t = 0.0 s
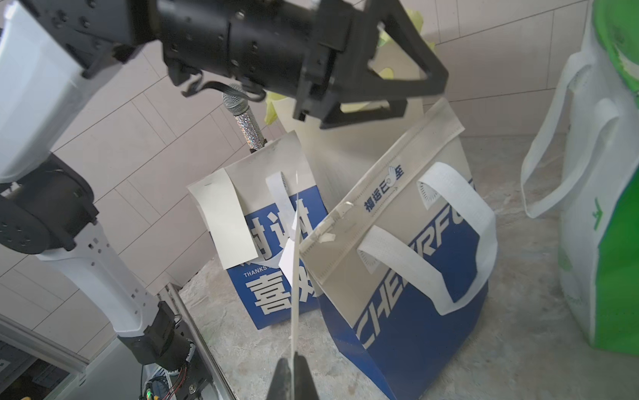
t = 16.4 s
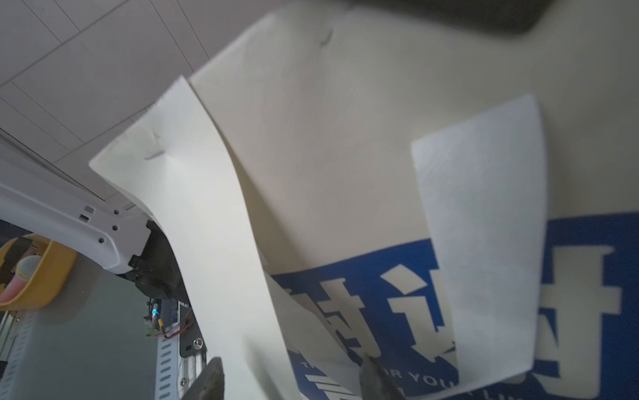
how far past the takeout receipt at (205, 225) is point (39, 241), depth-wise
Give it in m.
0.453 m

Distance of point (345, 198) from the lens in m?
0.081 m

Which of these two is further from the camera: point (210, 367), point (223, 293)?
Point (223, 293)

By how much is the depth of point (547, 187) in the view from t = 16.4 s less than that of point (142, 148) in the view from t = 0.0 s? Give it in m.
0.593 m

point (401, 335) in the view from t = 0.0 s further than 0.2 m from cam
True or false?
True

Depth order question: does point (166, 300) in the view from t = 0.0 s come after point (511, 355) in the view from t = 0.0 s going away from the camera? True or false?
True

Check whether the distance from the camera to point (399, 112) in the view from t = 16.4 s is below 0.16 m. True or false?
True

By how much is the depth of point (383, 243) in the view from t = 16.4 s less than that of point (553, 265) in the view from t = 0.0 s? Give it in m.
0.289 m

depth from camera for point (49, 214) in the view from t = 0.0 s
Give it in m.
0.256 m

